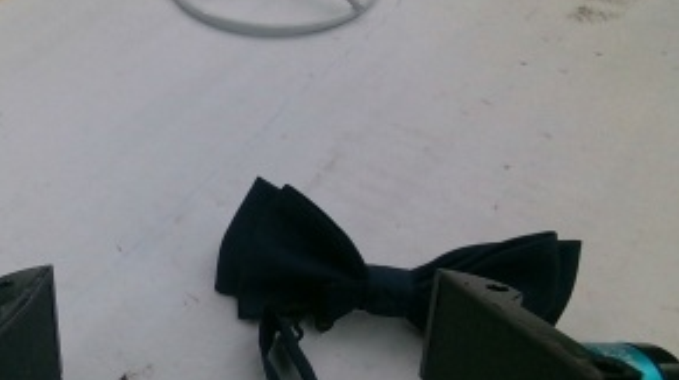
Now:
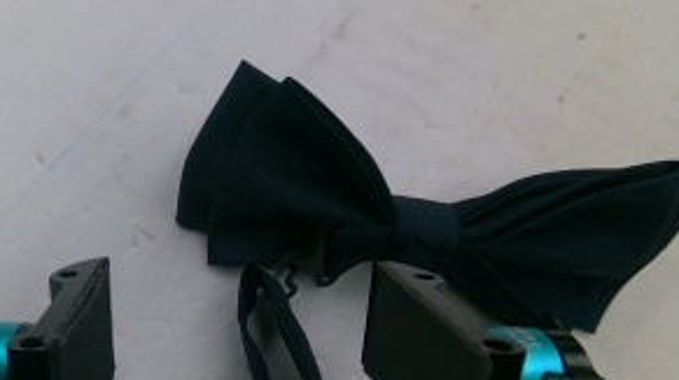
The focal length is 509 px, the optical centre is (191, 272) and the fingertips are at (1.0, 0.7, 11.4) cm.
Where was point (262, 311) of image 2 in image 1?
[279, 350]
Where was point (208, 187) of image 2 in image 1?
[237, 261]
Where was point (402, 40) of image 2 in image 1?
[375, 172]
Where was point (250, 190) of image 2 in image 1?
[266, 259]
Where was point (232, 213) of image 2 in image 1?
[252, 276]
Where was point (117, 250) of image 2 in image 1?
[172, 309]
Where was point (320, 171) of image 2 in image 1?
[312, 245]
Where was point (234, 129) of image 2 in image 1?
[253, 219]
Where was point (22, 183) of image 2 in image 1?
[106, 264]
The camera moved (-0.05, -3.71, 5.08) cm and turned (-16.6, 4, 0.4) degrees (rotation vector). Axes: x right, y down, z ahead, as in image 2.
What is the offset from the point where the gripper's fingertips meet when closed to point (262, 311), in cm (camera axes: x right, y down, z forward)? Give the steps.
Same point in image 1: (279, 350)
Lens distortion: small
Corrected for the turn = (279, 350) rotated by (16.6, -4, -0.4) degrees = (242, 201)
Parallax in y = 201 - 311 = -110 px
Pixels from centre = 201 - 272 = -71 px
Depth = (focal length * move down - pixels from centre * move ahead) / parallax = (509 * (-3.71) - (-71) * 5.08) / (-110) = (-1888.39 - (-360.68)) / (-110) = -1527.71 / (-110) = 13.9 cm
Right of the camera = (x - centre x) * depth / focal length = (262 - 191) * 13.9 / 509 = 1.9 cm
Down from the camera = (y - centre y) * depth / focal length = (311 - 272) * 13.9 / 509 = 1.1 cm
Offset = (right, down, depth) - fingertips = (1.9, 1.1, 13.9) - (1.0, 0.7, 11.4) = (0.9, 0.4, 2.5) cm
Between the fingers? no
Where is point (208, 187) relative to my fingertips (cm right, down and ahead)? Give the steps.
Same point in image 1: (237, 261)
Lens distortion: small
Corrected for the turn = (237, 261) rotated by (16.6, -4, -0.4) degrees = (202, 108)
Parallax in y = 108 - 187 = -79 px
Pixels from centre = 108 - 272 = -164 px
Depth = (focal length * move down - pixels from centre * move ahead) / parallax = (509 * (-3.71) - (-164) * 5.08) / (-79) = (-1888.39 - (-833.12)) / (-79) = -1055.27 / (-79) = 13.4 cm
Right of the camera = (x - centre x) * depth / focal length = (208 - 191) * 13.4 / 509 = 0.4 cm
Down from the camera = (y - centre y) * depth / focal length = (187 - 272) * 13.4 / 509 = -2.2 cm
Offset = (right, down, depth) - fingertips = (0.4, -2.2, 13.4) - (1.0, 0.7, 11.4) = (-0.6, -2.9, 2.0) cm
Between the fingers? no
